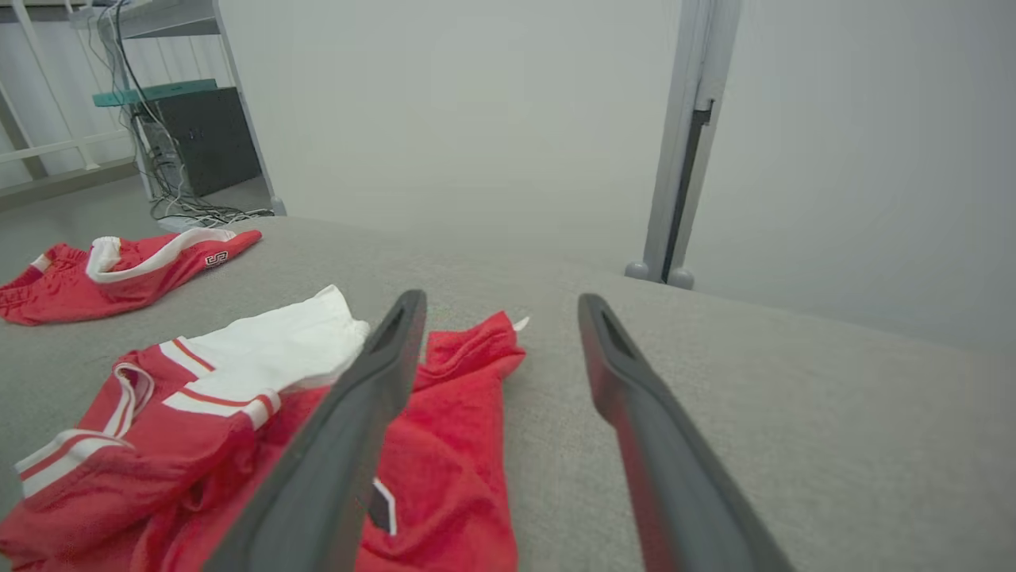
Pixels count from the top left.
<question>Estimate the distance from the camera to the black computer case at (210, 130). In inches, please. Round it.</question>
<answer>Its depth is about 71 in.</answer>
